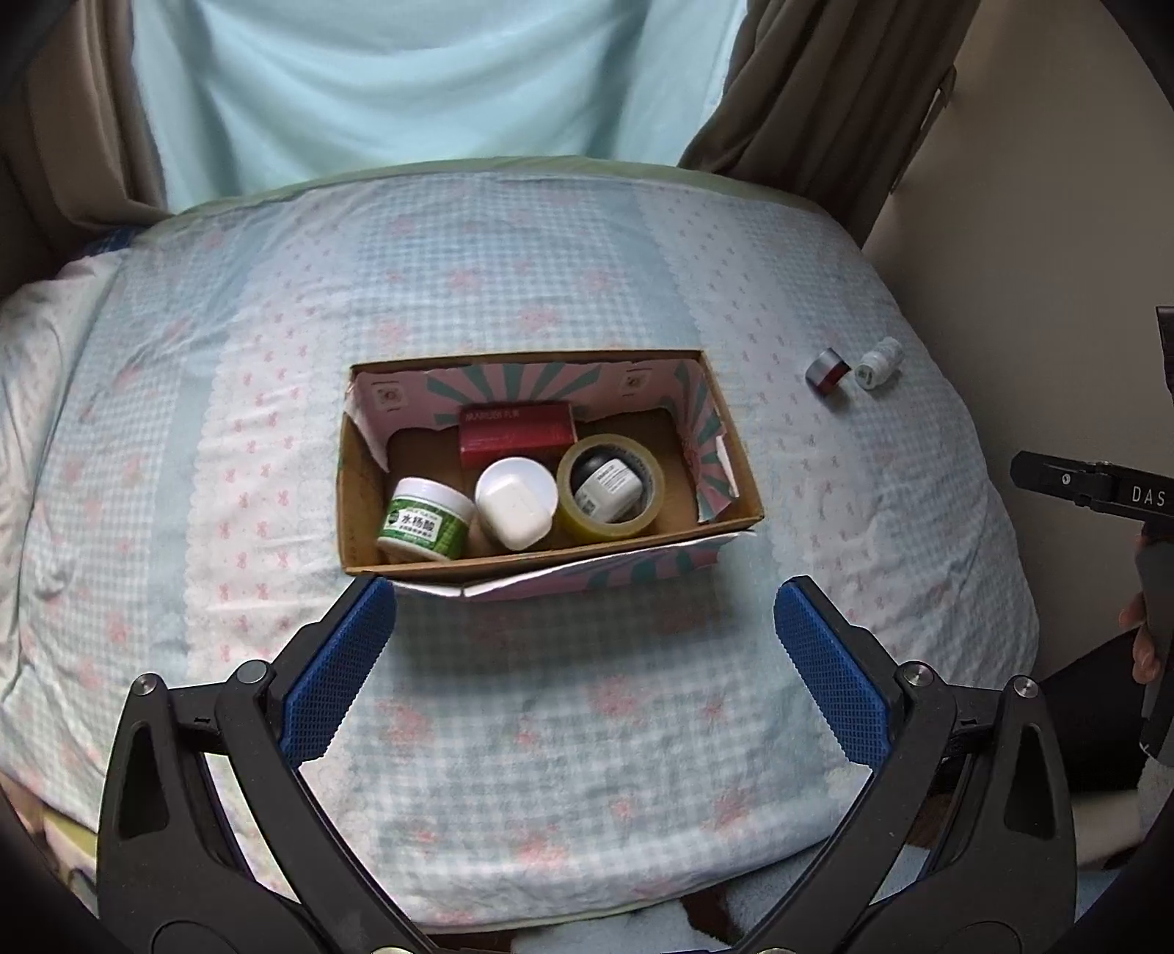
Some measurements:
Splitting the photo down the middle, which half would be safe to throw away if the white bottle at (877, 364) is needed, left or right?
left
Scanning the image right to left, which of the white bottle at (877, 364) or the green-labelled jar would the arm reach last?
the green-labelled jar
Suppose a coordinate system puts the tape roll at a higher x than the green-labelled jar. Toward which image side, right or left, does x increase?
right
